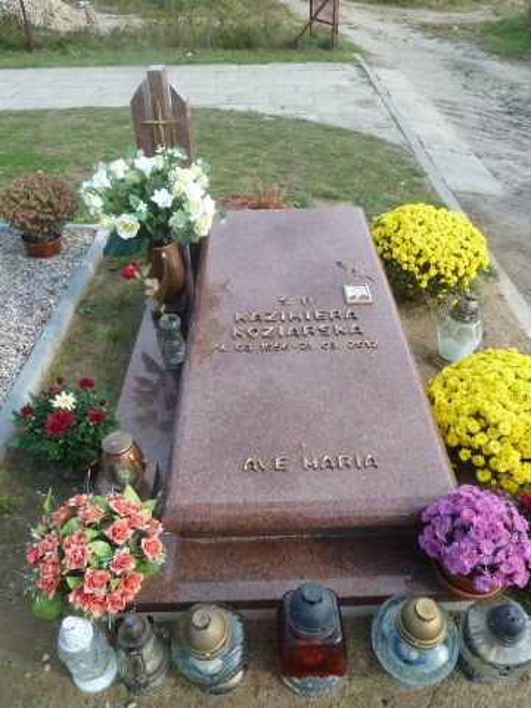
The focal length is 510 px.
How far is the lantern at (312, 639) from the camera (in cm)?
106.8
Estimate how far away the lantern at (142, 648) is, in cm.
108.2
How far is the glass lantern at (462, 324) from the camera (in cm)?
189.4
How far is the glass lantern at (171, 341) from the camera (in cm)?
177.0
